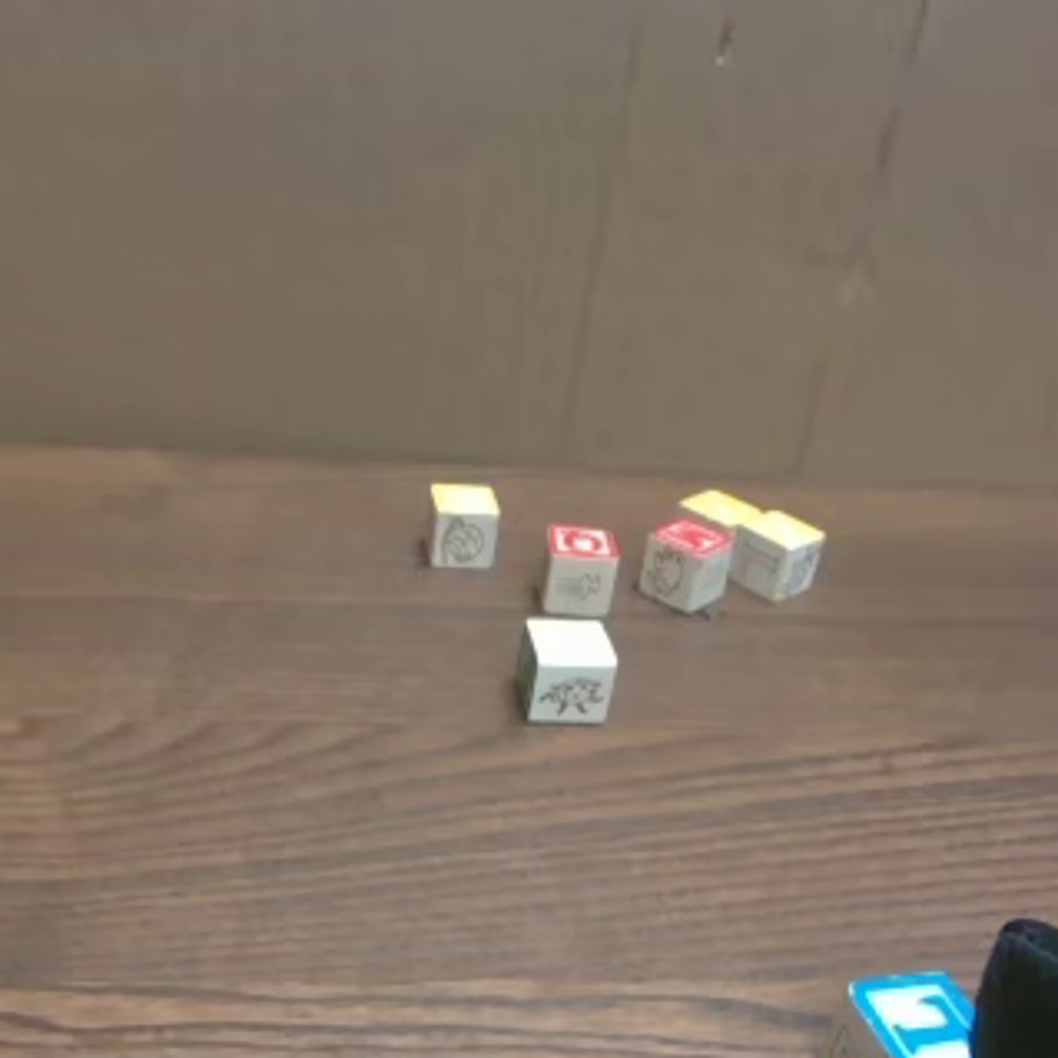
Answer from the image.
### If I'm looking into the lens and want the whitish block at (565, 664) moved next to the lettered block at (897, 1049), do I move it to my left or right?
left

### Tapping the small pale block at (691, 548) on its right edge sends it which way, toward the centre or away from the centre of the image?
toward the centre

### Turning the camera which way, left or right, would fail to move the small pale block at (691, 548) toward the centre of the frame?
left

### Does `assert z(the lettered block at (897, 1049)) >= z(the whitish block at (565, 664))` pass, with z the distance along the camera's optical axis?
no

### If someone denied that the small pale block at (691, 548) is nearer the camera than the lettered block at (897, 1049), would they be wrong or right?
right

### If this image loads line by line from the top down, which of the lettered block at (897, 1049) or the whitish block at (565, 664) appears on screen first?
the whitish block

